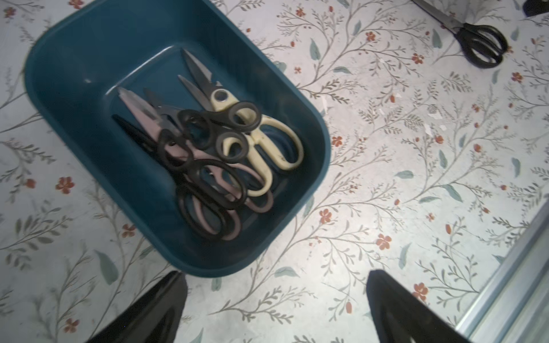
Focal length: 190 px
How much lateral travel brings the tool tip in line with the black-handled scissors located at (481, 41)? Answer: right by 0.31 m
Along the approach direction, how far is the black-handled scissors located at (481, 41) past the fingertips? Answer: 0.27 m
